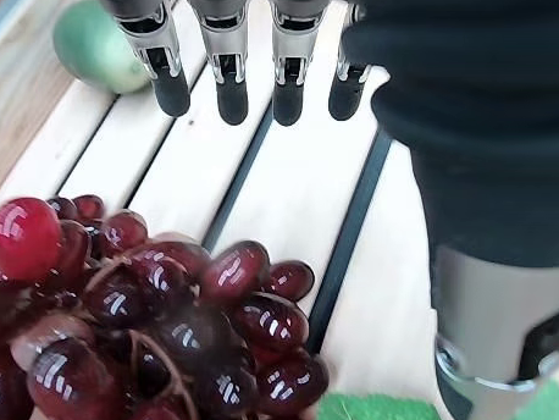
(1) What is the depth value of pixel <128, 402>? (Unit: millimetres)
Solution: 114 mm
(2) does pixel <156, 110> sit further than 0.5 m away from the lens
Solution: No
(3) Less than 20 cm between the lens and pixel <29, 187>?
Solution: No
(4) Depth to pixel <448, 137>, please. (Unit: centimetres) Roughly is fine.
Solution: 5 cm
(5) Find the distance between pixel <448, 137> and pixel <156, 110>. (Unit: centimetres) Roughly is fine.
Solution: 26 cm
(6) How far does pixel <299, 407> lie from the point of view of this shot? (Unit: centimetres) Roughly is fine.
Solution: 12 cm
